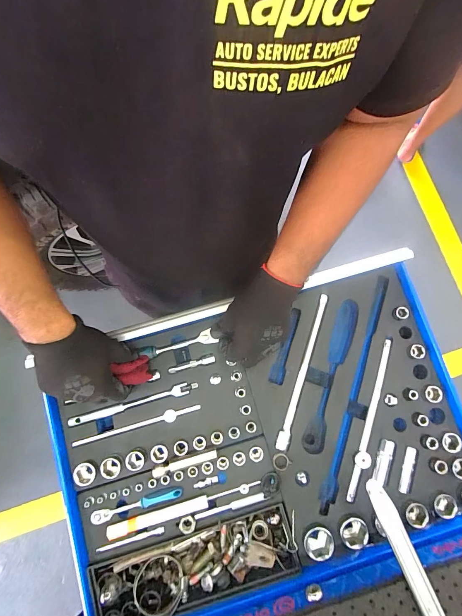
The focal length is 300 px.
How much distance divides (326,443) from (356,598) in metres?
0.172

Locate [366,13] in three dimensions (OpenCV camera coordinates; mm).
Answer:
(75, -162, 167)

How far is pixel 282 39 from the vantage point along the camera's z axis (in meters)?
0.164

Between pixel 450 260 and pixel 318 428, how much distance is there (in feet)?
4.844

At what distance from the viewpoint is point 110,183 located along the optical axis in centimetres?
22.8

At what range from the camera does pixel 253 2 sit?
0.491ft

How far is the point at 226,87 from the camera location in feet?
0.597

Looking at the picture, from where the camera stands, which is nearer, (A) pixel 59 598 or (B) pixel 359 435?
(B) pixel 359 435

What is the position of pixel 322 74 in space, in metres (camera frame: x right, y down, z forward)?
(0.056, -0.144, 0.186)

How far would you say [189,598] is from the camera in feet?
1.373

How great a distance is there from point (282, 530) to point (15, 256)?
0.508 metres

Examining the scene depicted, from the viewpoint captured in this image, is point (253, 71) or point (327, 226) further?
point (327, 226)

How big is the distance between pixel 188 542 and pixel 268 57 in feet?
1.815

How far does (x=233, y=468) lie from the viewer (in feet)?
1.442

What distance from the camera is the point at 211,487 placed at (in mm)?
440

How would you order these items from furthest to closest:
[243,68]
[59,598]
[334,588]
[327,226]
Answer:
[59,598], [334,588], [327,226], [243,68]

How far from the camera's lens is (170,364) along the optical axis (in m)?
0.464

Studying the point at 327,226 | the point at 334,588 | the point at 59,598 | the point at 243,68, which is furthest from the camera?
the point at 59,598

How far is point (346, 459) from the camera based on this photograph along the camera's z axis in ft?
1.480

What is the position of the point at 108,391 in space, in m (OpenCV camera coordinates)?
(-0.157, 0.108, 0.379)

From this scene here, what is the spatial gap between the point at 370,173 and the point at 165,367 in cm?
37.6

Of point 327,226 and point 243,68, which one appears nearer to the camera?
point 243,68

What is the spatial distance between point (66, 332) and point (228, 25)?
31.8cm
